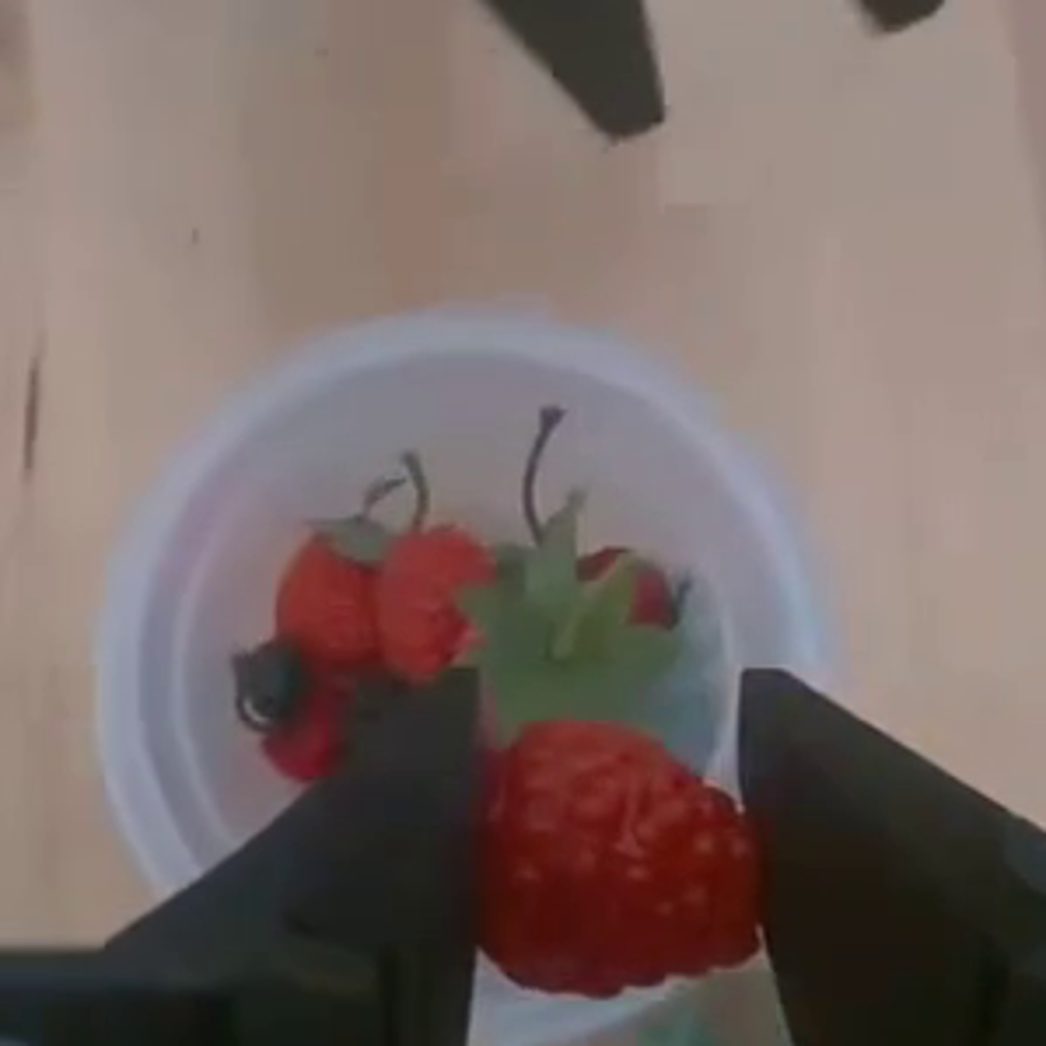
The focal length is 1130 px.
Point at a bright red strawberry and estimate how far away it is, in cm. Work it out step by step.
Location: (610, 862)
Edge pixels: (619, 725), (619, 991)
Size in pixels = 991 - 725 = 266 px
Actual size ≈ 2.2 cm
Distance = focal length · actual size / size in pixels = 1130 · 2.2 / 266 = 9.3 cm
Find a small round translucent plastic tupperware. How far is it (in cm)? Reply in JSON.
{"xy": [190, 568], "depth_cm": 17.8}
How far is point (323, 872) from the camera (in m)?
0.066
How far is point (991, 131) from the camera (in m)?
0.275
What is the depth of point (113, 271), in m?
0.248
